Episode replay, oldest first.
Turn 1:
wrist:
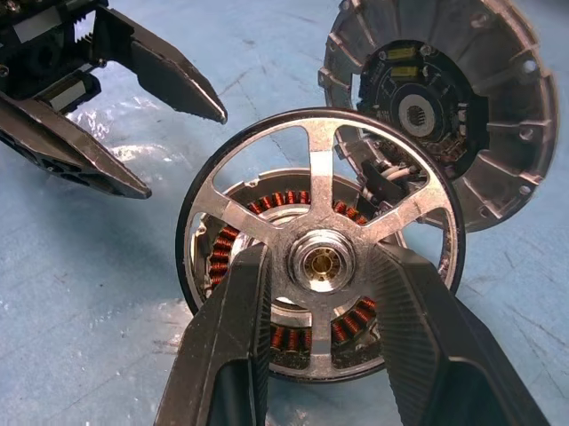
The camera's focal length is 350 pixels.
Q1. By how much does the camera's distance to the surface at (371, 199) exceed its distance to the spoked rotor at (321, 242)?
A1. 5.5 centimeters

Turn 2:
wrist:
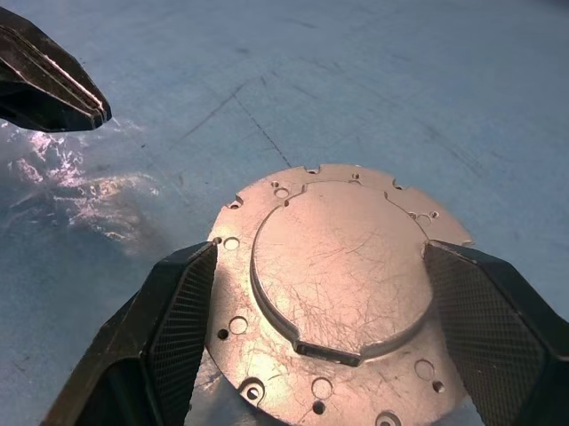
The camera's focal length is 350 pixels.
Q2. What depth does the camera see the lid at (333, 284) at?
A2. 9.5 centimeters

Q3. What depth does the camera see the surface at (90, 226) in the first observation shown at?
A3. 17.9 centimeters

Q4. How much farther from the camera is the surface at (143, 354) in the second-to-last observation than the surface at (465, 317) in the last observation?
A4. 6.6 centimeters

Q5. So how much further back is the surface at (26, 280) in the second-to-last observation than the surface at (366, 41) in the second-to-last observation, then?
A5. 4.1 centimeters

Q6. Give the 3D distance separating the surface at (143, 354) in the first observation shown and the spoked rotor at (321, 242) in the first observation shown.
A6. 10.1 centimeters

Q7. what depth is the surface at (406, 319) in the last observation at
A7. 8.9 centimeters

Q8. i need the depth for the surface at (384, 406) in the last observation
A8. 8.1 centimeters

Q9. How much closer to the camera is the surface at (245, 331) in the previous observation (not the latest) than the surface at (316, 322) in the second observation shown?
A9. 2.4 centimeters

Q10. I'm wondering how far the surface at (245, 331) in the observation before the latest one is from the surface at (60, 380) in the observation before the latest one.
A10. 12.0 centimeters

